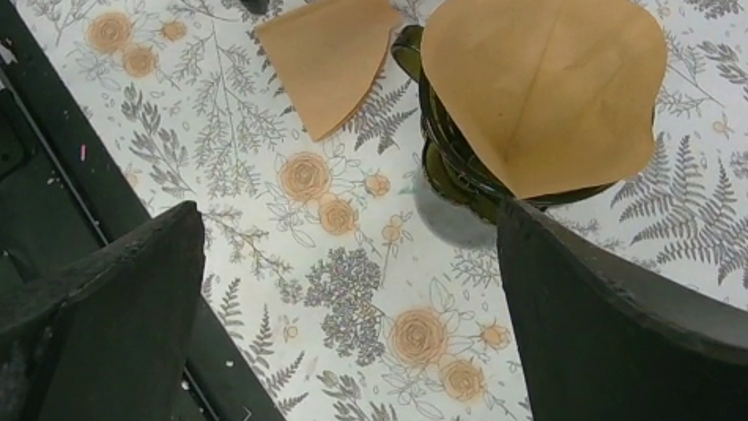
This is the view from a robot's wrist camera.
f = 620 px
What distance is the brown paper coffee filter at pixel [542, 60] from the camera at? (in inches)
12.0
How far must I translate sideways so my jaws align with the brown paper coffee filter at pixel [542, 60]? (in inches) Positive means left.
-3.8
